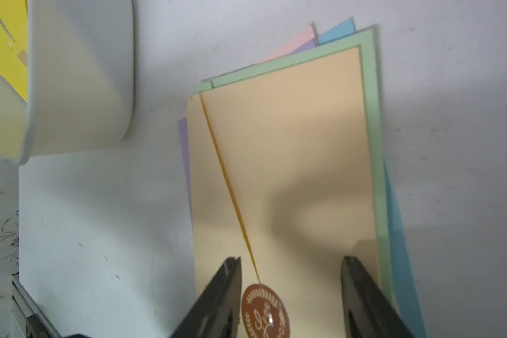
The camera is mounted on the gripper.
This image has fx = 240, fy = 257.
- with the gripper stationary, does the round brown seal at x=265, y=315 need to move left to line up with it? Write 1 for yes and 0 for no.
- 0
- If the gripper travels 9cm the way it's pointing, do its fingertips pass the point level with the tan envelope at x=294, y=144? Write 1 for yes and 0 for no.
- 1
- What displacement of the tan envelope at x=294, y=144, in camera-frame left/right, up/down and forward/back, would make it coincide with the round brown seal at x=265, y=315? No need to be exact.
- 1cm left, 8cm down, 1cm forward
